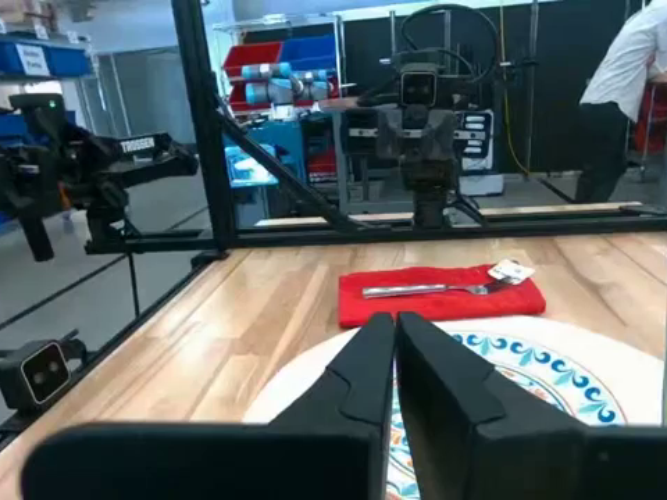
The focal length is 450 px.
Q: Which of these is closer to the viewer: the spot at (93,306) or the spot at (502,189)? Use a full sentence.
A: Comparing the spot at (93,306) and the spot at (502,189), the smaller distance from the camera belongs to the spot at (93,306).
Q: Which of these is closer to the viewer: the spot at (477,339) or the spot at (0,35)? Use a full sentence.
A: Comparing the spot at (477,339) and the spot at (0,35), the smaller distance from the camera belongs to the spot at (477,339).
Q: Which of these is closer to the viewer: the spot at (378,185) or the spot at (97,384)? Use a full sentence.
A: Comparing the spot at (378,185) and the spot at (97,384), the smaller distance from the camera belongs to the spot at (97,384).
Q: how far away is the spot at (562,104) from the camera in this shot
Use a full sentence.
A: Judging by eye, the spot at (562,104) is 3.88 meters from the camera.
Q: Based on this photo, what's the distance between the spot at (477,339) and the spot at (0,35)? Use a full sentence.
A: Going straight from the spot at (477,339) to the spot at (0,35) covers 4.27 meters.
